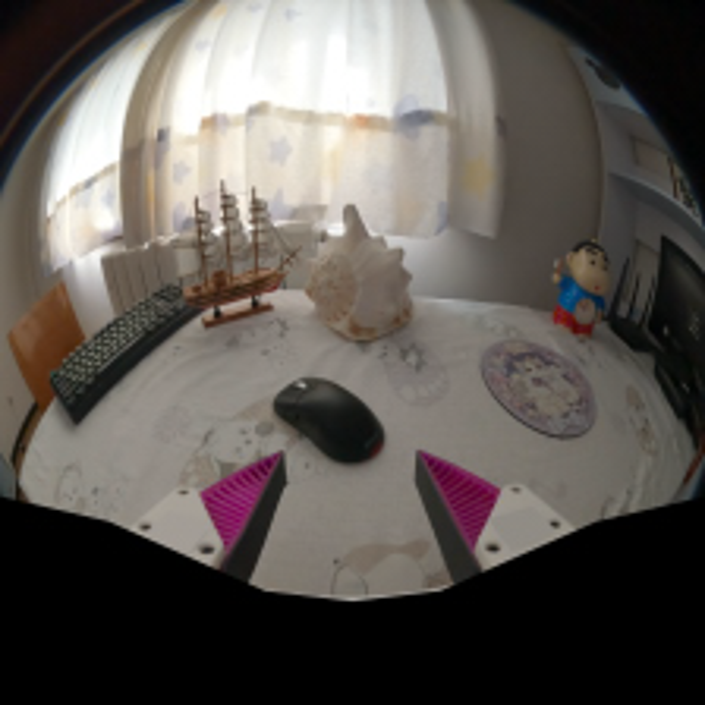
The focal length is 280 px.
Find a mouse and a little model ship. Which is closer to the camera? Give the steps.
Mouse: at (332, 417), depth ≈ 25.5 cm
Little model ship: at (218, 287), depth ≈ 39.9 cm
Compare the depths: 25.5 < 39.9
Closer to the camera: mouse
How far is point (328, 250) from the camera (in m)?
0.429
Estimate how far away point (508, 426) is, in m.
0.282
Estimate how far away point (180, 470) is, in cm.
21.1
